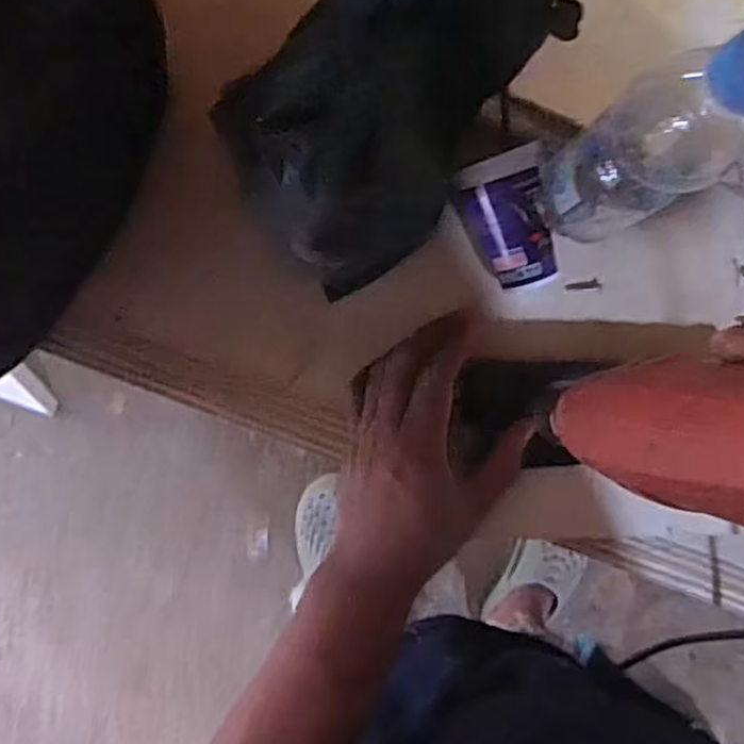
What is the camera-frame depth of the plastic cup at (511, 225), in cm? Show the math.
Opposite edges: (495, 155), (511, 290)
Physical span across the view ≈ 8.8 cm
Span in pixels = √((511 − 495)² + (290 − 155)²) = 136 px
Focal length ≈ 770 px
Depth = focal length × physical span ÷ span in pixels = 770 × 8.8 ÷ 136 = 49.8 cm
